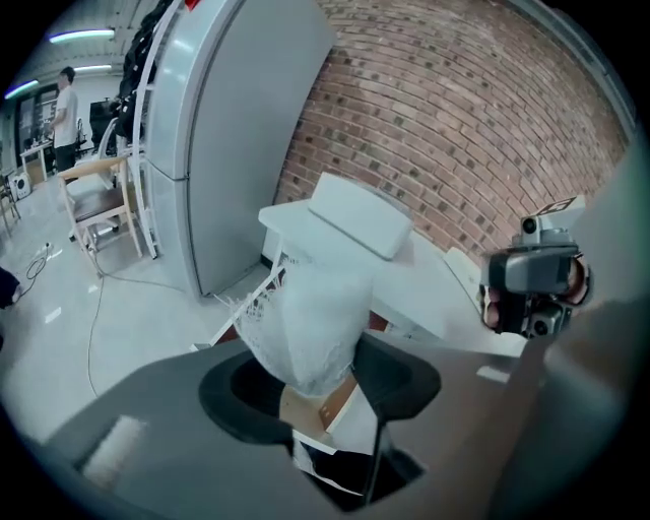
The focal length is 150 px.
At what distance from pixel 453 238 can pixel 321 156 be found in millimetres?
771

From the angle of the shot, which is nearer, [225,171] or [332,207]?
[332,207]

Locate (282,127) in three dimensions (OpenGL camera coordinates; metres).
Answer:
(-0.178, 0.593, -0.555)

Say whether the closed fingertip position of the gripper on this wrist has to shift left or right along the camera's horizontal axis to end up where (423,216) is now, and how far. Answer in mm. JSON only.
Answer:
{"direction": "right", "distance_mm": 464}

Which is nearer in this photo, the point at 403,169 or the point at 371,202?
the point at 371,202

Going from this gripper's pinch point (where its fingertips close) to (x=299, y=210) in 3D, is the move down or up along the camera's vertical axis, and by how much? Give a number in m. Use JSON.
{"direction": "up", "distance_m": 0.148}

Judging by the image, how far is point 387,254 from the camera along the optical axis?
26.4 cm

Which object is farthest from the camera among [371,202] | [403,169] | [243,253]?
[243,253]

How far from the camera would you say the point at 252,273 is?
3.565ft

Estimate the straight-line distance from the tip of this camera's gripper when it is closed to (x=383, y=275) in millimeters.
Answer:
160

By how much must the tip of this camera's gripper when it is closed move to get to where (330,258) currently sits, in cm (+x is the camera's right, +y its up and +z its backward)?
(0.4, 5.3, -10.6)

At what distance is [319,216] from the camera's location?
0.301 metres

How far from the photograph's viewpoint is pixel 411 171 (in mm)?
570

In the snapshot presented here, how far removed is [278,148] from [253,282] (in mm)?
866

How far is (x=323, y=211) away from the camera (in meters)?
0.294

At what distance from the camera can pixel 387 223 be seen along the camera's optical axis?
24.2cm

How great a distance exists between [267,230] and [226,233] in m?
0.358

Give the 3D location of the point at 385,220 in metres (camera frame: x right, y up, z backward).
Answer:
(0.106, 0.063, -0.242)

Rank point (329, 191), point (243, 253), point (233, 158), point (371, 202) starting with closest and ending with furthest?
point (371, 202)
point (329, 191)
point (233, 158)
point (243, 253)

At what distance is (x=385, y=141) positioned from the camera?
1.832 ft

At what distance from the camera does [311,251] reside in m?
0.213

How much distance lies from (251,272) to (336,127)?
107.0cm

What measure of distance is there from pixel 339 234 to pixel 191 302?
959mm

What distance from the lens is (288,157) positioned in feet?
2.523

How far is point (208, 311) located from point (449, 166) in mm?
1424

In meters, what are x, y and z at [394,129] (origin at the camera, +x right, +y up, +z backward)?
(0.318, 0.569, -0.518)

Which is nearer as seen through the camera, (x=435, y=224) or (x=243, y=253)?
(x=435, y=224)
